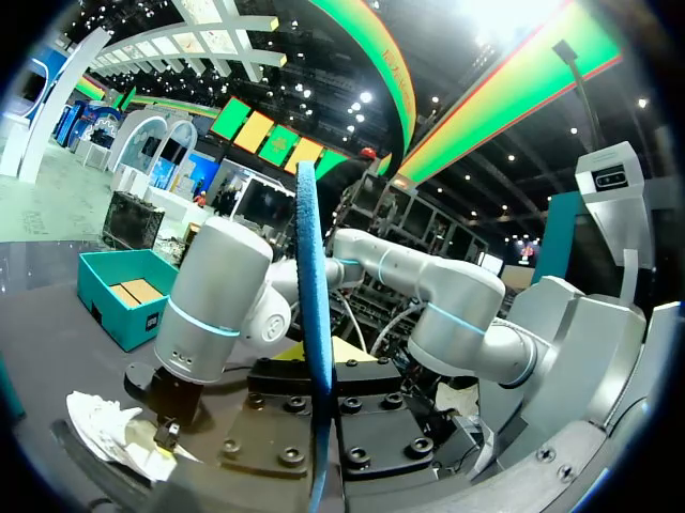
Prompt: how far away is the spot at (463,120) from the camera in this shot
Tell me briefly.
Response: It's 3.44 m away.

Prompt: depth of the spot at (264,140)
Tell me briefly.
Response: Estimated at 6.23 m.

Prompt: Along the viewing direction, how far away is the spot at (529,262)? Tell me briefly.
Response: 5.49 m from the camera.

Prompt: Distance, the spot at (264,140) to the spot at (387,88)? Tell me briefly.
Response: About 4.21 m.

